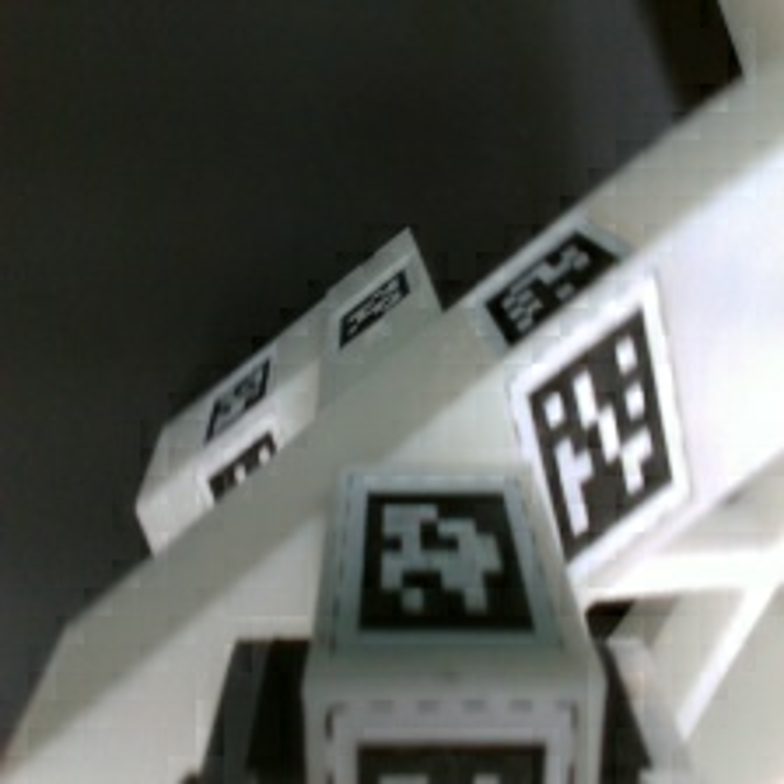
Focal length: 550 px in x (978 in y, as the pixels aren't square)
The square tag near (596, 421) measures 1.1 in across.
